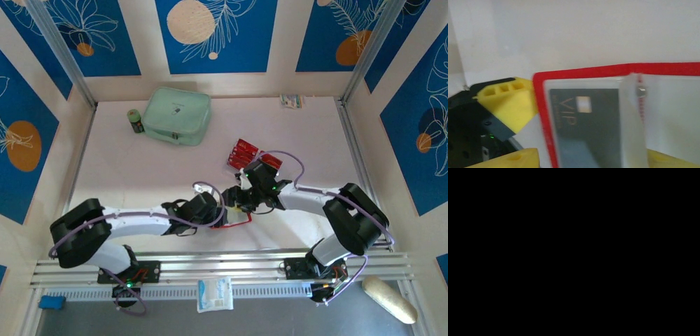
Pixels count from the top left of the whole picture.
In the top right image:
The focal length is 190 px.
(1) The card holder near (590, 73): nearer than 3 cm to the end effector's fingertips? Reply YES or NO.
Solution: NO
